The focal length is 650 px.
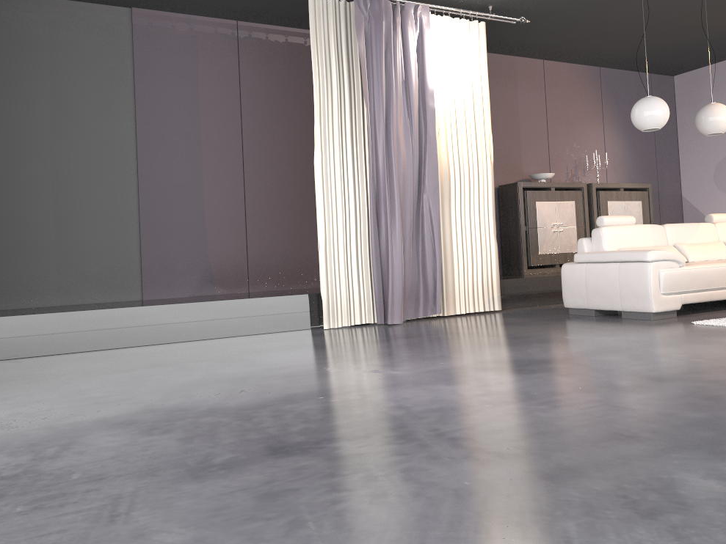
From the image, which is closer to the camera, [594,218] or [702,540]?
[702,540]

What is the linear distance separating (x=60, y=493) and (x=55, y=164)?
457 centimetres

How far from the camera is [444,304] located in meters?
6.02

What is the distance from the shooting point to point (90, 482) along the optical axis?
1.81m

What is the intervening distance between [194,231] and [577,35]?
4789 millimetres

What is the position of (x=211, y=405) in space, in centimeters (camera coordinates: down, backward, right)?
(55, -272, -63)

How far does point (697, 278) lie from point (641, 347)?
1855mm

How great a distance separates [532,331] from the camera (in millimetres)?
4640

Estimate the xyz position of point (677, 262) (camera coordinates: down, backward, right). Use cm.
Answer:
(-8, -505, 244)

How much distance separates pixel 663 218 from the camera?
30.0 ft

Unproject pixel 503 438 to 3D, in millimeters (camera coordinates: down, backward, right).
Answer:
(511, -2034, 432)

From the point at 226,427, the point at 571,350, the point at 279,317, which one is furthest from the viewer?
the point at 279,317

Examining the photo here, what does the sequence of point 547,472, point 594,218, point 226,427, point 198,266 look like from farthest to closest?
1. point 594,218
2. point 198,266
3. point 226,427
4. point 547,472

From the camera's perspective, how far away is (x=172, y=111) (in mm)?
6034

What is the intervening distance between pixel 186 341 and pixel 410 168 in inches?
93.8

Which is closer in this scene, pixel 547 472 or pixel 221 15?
pixel 547 472

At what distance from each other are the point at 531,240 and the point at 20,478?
640 cm

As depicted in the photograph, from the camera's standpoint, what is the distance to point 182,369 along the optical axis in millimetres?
3722

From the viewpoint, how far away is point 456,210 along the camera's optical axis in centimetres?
611

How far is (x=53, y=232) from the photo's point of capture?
5.60 meters

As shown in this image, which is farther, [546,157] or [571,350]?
[546,157]

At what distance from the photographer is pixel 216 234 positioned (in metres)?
6.23

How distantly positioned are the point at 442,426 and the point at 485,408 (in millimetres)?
285
